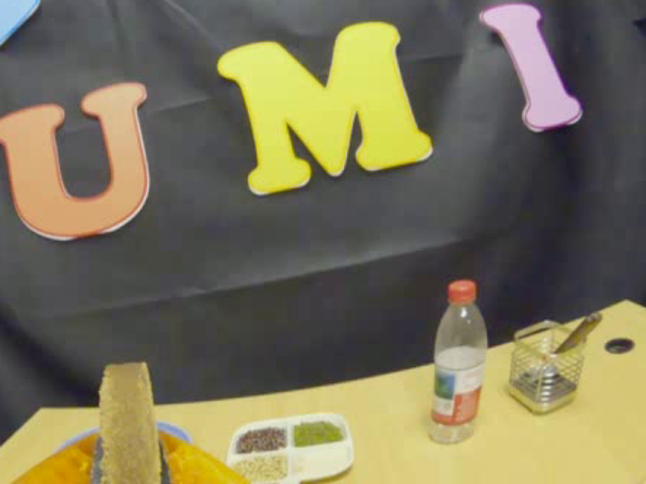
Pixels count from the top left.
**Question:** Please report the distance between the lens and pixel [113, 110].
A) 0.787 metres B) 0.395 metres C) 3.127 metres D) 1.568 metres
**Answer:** A) 0.787 metres

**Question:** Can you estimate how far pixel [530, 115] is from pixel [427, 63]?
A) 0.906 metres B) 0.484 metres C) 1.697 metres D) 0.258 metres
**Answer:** D) 0.258 metres

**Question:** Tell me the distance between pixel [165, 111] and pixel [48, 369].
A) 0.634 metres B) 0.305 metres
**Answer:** A) 0.634 metres

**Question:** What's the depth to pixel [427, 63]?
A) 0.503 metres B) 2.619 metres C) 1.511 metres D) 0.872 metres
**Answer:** D) 0.872 metres

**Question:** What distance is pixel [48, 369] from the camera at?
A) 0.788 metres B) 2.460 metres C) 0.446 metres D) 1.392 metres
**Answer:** A) 0.788 metres

